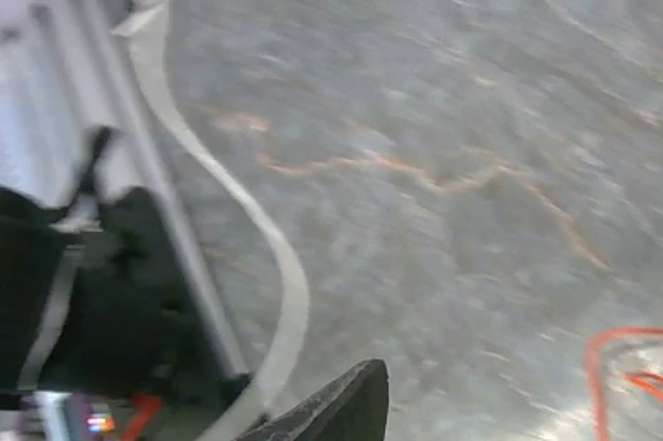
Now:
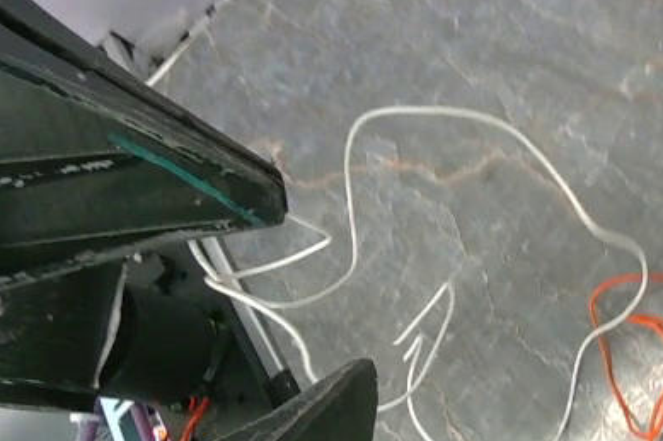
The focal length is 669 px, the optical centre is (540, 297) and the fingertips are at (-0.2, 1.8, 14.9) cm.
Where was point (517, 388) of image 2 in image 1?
[498, 429]
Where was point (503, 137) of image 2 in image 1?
[510, 149]
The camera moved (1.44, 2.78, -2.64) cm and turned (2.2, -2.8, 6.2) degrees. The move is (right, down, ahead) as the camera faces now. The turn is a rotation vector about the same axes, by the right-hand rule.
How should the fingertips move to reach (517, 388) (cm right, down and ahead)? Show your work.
Match in image 1: (498, 429)
Lens distortion: small
With the camera's turn undone = (498, 429) rotated by (-2.2, 2.8, -6.2) degrees = (546, 458)
Parallax in y = 458 - 388 = 70 px
Pixels from centre = 458 - 297 = 161 px
Depth = (focal length * move down - pixels from centre * move ahead) / parallax = (669 * 2.78 - 161 * (-2.64)) / 70 = (1859.82 - (-425.04)) / 70 = 2284.86 / 70 = 32.6 cm
Right of the camera = (x - centre x) * depth / focal length = (517 - 540) * 32.6 / 669 = -1.1 cm
Down from the camera = (y - centre y) * depth / focal length = (388 - 297) * 32.6 / 669 = 4.4 cm
Offset = (right, down, depth) - fingertips = (-1.1, 4.4, 32.6) - (-0.2, 1.8, 14.9) = (-0.9, 2.6, 17.7) cm
Between the fingers? no
